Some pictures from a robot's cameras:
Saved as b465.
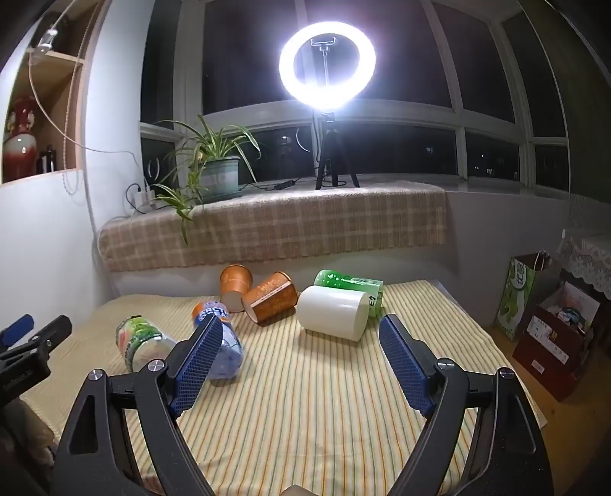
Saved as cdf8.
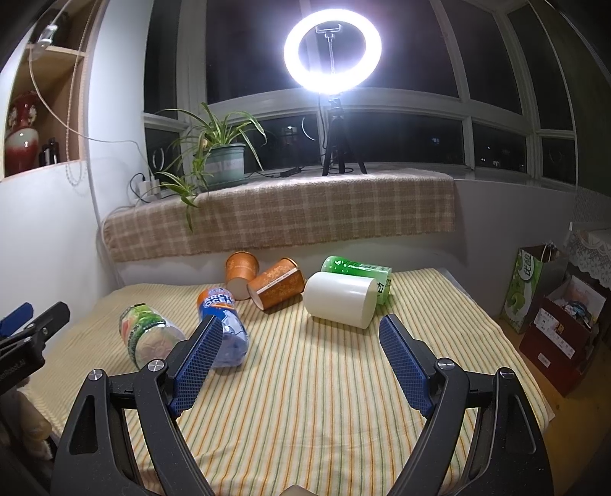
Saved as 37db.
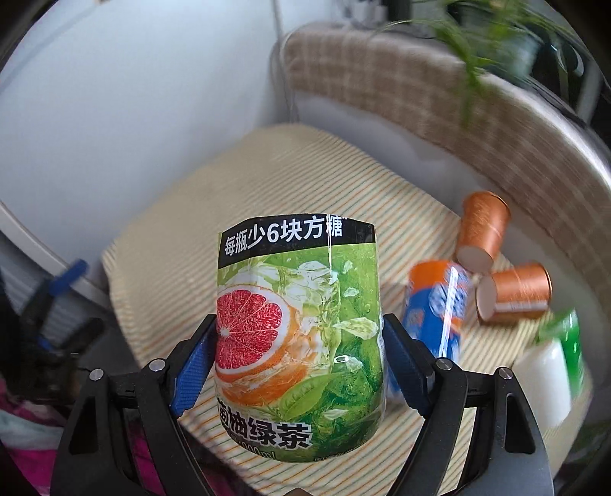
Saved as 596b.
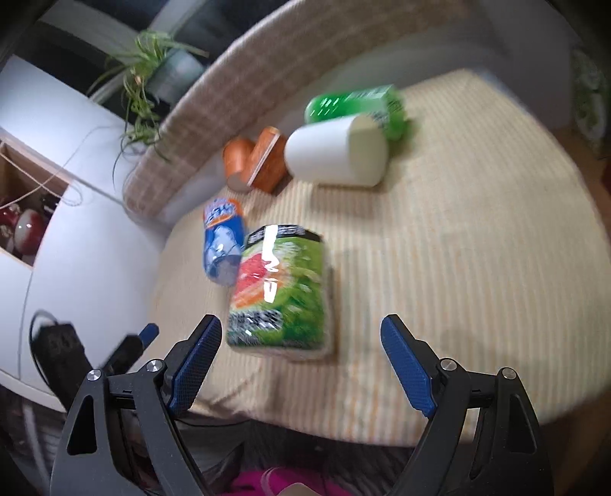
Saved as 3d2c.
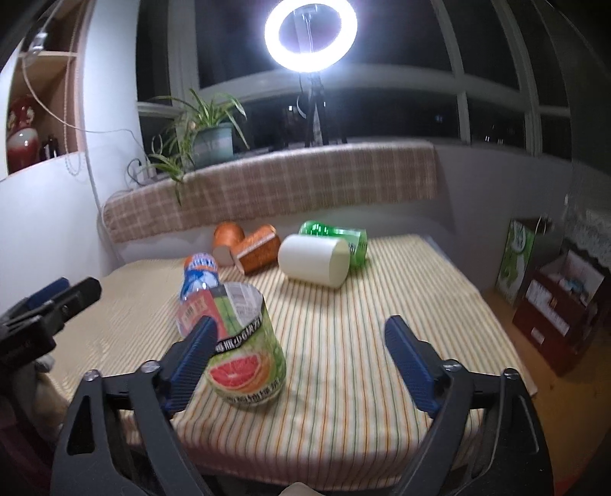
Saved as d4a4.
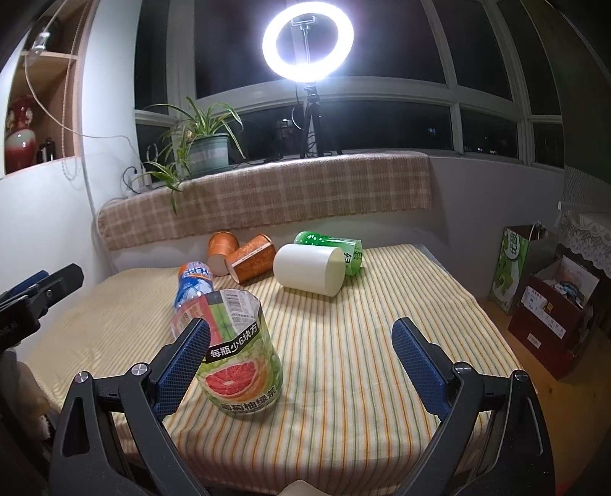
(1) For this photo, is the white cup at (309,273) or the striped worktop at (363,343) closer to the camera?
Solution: The striped worktop.
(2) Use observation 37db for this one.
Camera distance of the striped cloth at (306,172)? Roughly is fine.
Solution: 36 centimetres.
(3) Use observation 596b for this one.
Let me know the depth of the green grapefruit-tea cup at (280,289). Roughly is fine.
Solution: 16 centimetres.
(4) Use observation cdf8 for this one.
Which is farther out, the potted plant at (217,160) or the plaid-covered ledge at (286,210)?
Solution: The potted plant.
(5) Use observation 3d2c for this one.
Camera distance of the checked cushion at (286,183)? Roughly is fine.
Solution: 50 centimetres.
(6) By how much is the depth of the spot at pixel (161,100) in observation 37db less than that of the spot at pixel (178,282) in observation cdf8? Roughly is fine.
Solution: 26 centimetres.
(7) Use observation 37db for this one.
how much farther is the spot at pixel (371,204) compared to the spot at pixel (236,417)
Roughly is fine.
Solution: 24 centimetres.
